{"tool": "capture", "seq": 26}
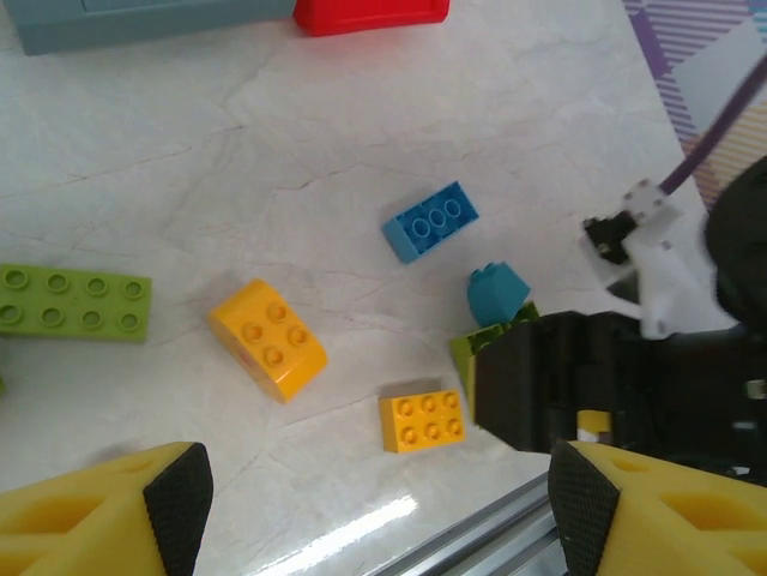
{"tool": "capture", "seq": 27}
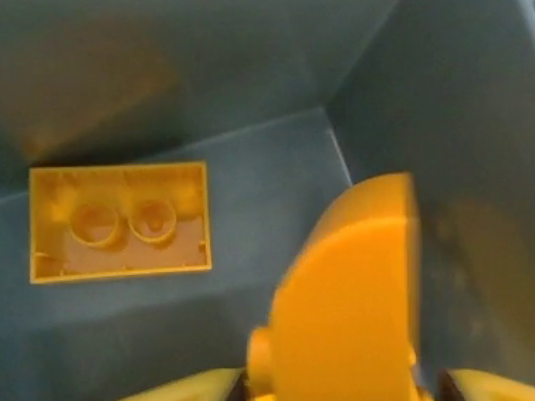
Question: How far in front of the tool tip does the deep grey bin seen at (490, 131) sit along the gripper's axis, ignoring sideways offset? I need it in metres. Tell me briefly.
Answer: I'd say 0.041 metres.

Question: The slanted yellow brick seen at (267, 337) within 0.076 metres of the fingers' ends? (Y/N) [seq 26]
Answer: N

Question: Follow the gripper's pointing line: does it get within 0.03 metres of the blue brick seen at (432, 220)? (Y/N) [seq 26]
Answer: N

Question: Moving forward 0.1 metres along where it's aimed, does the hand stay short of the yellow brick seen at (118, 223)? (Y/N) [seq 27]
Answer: N

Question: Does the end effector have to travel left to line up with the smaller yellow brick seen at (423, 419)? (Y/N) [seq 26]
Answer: N

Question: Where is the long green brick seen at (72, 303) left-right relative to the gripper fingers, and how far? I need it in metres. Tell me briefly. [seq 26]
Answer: Maybe 0.144 metres to the left.

